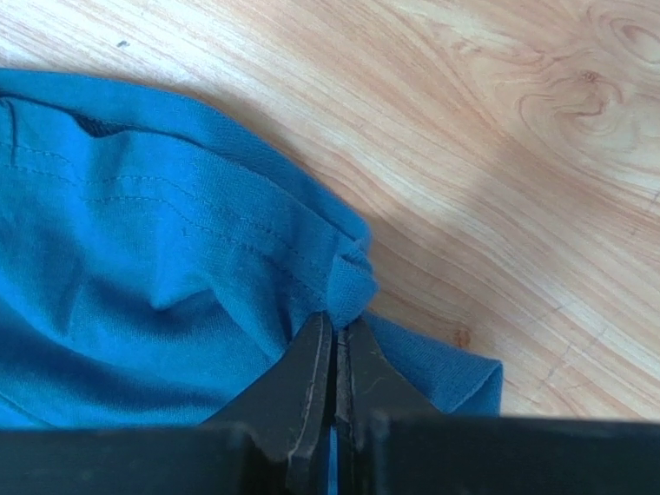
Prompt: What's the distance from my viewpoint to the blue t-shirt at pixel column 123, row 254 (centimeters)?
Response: Looks like 16.6 cm.

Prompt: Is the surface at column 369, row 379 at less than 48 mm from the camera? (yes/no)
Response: No

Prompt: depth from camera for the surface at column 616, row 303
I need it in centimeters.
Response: The camera is 16.0 cm from the surface at column 616, row 303.

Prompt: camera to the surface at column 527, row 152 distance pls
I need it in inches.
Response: The surface at column 527, row 152 sits about 6.0 in away.

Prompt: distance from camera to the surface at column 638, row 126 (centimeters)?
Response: Close to 14.7 cm.

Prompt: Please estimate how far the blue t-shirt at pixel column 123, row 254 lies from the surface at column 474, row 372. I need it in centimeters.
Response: About 10.8 cm, straight-line.

